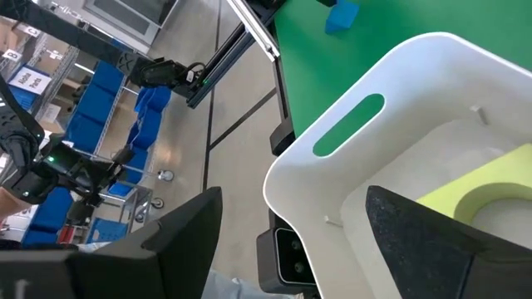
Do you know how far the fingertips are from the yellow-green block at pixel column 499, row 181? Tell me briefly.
The yellow-green block at pixel column 499, row 181 is 0.105 metres away.
